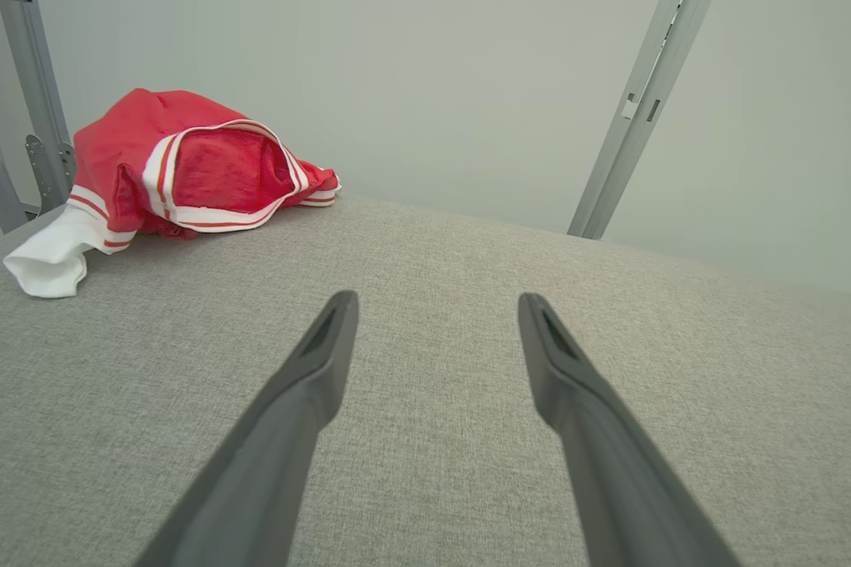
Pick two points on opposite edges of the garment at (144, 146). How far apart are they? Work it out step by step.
Actual size ~ 11.9 cm
Edges: (126, 95), (176, 235)
Size in pixels = sqrt((176 - 126)**2 + (235 - 95)**2) = 149 px
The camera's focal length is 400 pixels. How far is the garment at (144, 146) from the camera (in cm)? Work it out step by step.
Distance from the camera = focal length * actual size / size in pixels = 400 * 11.9 / 149 = 31.9 cm
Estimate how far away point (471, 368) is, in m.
0.248
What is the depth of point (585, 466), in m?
0.068
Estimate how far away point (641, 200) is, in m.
0.743
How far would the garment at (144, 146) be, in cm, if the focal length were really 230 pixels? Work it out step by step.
Distance from the camera = focal length * actual size / size in pixels = 230 * 11.9 / 149 = 18.4 cm
